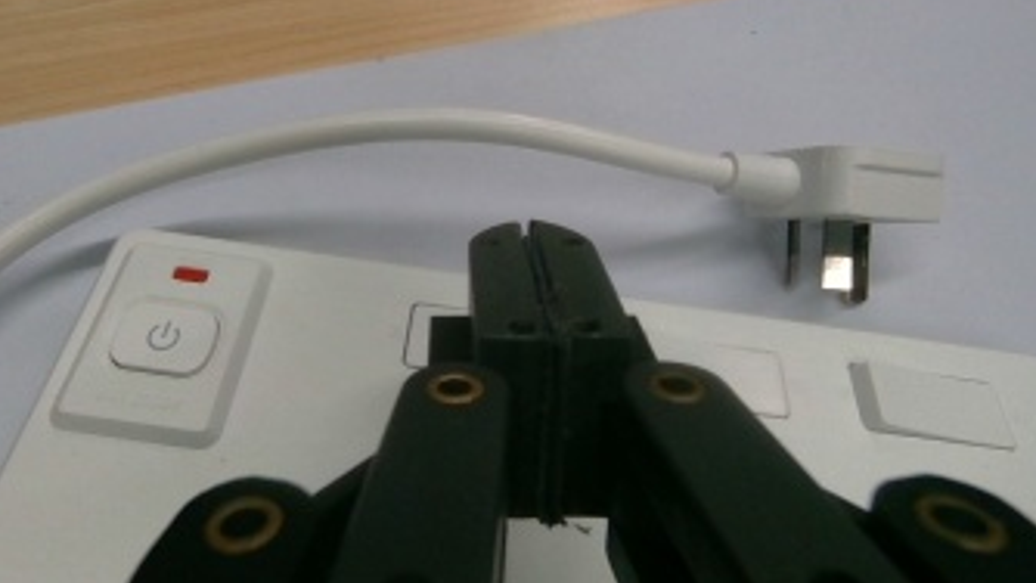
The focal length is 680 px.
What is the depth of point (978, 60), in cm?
24.1
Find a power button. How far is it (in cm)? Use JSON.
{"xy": [165, 336], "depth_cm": 12.3}
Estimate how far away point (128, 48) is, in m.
0.240
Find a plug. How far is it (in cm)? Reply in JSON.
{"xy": [863, 187], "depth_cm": 15.2}
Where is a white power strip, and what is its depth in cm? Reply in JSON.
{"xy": [243, 351], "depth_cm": 12.5}
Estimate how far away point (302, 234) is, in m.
0.174
